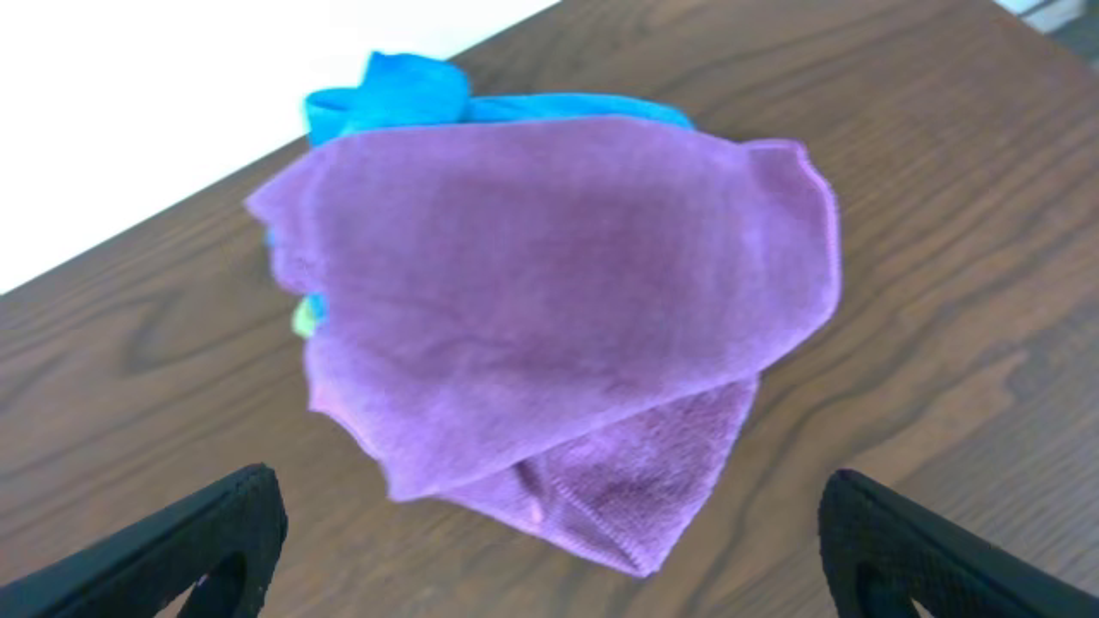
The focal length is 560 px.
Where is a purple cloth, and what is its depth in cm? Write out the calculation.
Location: (570, 268)
Edges: (538, 122), (561, 546)
Size in the image = √((561 - 538)² + (546 - 122)²) = 425 px
Actual size ≈ 18.9 cm
Depth = focal length · actual size / size in the image = 560 · 18.9 / 425 = 24.9 cm
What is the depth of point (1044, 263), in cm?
26.9
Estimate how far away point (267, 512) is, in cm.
9.1
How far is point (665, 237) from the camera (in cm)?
24.7
